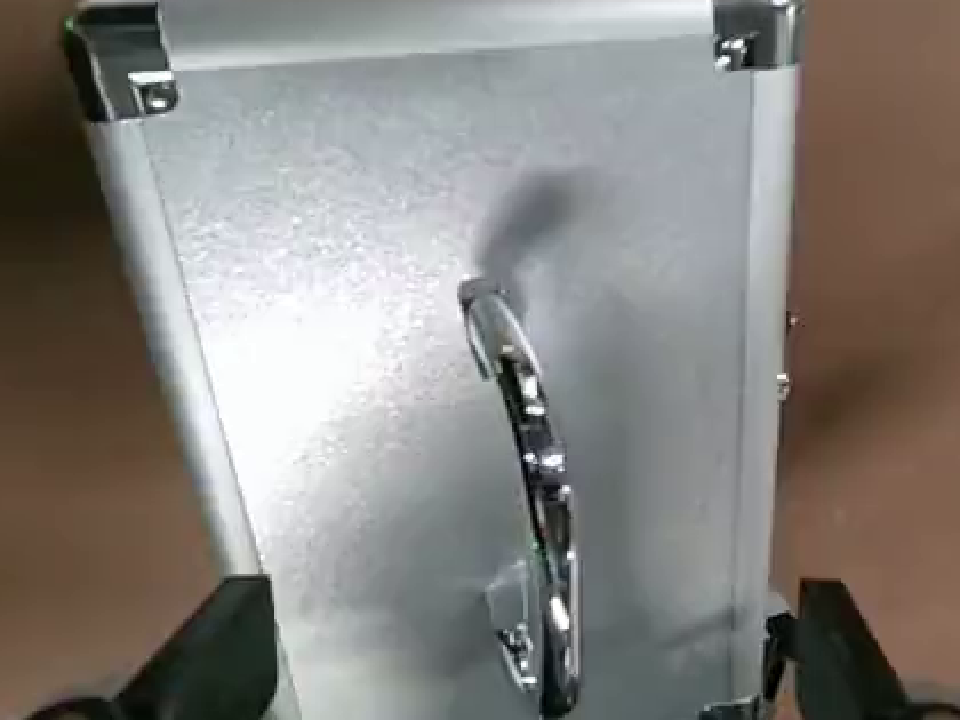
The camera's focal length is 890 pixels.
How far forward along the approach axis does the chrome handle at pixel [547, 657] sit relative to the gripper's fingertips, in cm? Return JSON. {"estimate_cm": 3.9}
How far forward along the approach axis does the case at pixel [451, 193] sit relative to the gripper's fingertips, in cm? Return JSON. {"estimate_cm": 4.9}
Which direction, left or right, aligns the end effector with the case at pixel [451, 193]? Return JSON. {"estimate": "left"}
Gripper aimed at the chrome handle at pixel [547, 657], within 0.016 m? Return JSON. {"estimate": false}
